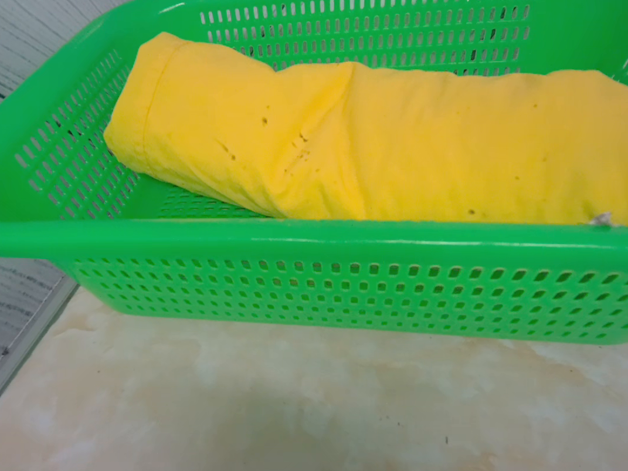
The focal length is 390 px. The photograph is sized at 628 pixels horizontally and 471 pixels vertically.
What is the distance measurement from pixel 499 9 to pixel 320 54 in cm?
12.8

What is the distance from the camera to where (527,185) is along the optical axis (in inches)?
7.68

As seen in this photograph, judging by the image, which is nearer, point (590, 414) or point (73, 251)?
point (73, 251)

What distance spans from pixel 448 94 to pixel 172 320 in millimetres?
187

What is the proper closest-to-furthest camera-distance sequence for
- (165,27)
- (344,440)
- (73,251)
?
(73,251) → (344,440) → (165,27)

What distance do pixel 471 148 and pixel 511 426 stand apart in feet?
0.390

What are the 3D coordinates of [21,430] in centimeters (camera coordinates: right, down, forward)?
(-14.8, 9.2, 17.7)

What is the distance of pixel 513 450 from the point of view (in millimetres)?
171

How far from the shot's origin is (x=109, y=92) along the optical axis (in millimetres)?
268

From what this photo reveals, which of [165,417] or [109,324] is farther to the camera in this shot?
[109,324]

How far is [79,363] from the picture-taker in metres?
0.201

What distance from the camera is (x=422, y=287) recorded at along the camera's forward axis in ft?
0.557

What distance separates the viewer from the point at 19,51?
0.262m

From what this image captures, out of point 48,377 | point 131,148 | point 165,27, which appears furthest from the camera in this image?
point 165,27

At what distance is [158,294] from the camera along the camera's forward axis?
0.191 meters

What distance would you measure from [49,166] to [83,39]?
97 mm

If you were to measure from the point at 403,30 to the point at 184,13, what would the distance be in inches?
6.68

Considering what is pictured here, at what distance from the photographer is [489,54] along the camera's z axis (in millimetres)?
327

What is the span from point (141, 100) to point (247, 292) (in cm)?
13.8

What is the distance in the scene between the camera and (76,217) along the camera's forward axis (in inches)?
8.89

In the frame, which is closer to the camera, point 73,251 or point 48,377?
point 73,251

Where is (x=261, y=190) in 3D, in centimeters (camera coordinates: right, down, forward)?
(-3.1, -2.3, 22.4)

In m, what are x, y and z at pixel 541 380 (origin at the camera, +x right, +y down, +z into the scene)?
(0.102, 0.063, 0.190)
